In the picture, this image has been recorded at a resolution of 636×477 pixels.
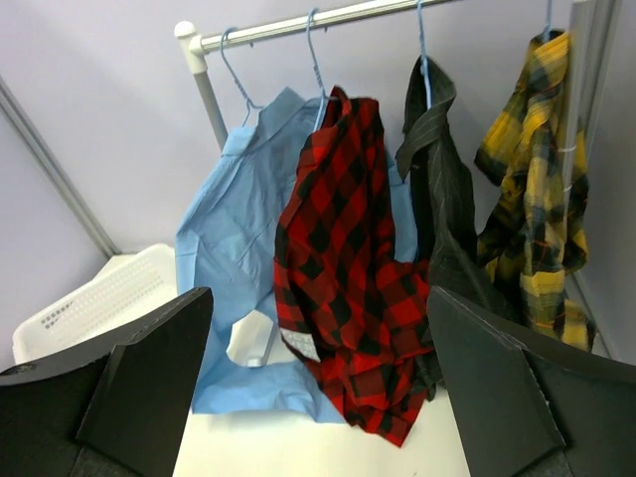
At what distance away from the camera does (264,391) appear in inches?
23.73

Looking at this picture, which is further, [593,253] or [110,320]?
[110,320]

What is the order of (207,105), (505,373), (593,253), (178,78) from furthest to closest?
(178,78)
(593,253)
(207,105)
(505,373)

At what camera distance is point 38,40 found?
0.779m

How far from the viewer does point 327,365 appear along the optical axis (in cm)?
63.4

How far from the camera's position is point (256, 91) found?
773 mm

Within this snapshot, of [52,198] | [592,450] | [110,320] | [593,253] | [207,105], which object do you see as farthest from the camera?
[52,198]

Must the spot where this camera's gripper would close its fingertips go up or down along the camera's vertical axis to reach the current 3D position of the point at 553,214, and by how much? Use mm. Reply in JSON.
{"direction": "up", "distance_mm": 52}

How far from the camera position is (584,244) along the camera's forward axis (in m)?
0.570

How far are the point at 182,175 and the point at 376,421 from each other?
706 mm

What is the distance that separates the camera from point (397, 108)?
2.443ft

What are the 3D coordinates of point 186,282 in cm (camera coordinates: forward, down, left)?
(54.4, 5.6, 19.0)

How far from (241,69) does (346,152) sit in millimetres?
363

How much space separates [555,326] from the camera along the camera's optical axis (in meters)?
0.439

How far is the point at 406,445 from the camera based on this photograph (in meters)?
0.551

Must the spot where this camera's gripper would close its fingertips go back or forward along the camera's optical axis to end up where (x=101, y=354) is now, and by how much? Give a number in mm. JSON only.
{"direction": "back", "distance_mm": 67}

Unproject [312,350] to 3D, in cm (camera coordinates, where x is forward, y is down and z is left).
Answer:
(56.9, 15.7, 1.4)

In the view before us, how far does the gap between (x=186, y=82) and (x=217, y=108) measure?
0.264 meters

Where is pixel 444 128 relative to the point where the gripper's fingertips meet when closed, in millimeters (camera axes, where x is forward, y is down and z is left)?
(304, -153, -145)

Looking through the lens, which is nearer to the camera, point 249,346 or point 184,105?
point 249,346

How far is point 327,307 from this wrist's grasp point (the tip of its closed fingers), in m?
0.364

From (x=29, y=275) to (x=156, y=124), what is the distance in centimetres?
48.7

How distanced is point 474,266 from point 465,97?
409 millimetres

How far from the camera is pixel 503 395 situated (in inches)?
3.46

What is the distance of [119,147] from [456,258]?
2.743 feet

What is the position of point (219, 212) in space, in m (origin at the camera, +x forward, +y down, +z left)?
(0.601, -0.047, 0.159)

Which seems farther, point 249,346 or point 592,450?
point 249,346
